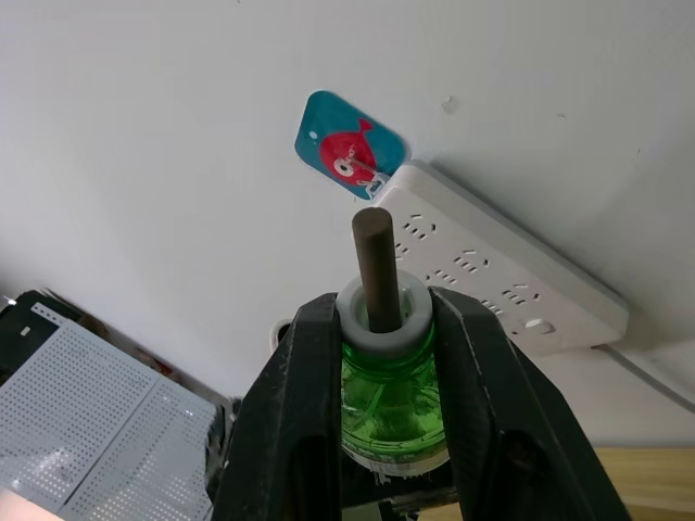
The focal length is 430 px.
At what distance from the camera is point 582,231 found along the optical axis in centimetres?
23.3

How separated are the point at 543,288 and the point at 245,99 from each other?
0.698ft

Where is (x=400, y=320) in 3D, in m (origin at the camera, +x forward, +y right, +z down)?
(0.088, 0.011, 0.013)

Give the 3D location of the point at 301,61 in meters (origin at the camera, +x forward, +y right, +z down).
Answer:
(0.226, -0.025, -0.105)

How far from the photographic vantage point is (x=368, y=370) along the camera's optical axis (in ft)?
0.291

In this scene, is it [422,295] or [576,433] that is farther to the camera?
[422,295]

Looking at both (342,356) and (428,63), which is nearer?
(342,356)

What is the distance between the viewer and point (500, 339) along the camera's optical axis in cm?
7.2

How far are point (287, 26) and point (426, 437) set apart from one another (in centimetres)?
20.3

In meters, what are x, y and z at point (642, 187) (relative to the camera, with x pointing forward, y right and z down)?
(0.195, 0.136, -0.033)

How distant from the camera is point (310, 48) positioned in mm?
218

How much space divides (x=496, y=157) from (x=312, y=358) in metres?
0.184

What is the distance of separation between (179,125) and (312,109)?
13.2cm

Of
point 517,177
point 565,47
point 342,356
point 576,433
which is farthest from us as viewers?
point 517,177

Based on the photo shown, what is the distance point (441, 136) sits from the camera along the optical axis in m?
0.223

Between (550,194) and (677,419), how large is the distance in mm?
249

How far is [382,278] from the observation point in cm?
7.9

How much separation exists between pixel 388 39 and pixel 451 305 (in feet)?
0.513

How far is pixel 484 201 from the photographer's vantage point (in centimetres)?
24.4

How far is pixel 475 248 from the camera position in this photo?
0.776 feet

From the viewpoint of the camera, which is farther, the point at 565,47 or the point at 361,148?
the point at 361,148

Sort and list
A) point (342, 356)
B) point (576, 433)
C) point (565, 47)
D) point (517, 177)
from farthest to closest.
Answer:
point (517, 177) > point (565, 47) > point (342, 356) > point (576, 433)

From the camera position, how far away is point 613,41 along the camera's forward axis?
0.509 ft
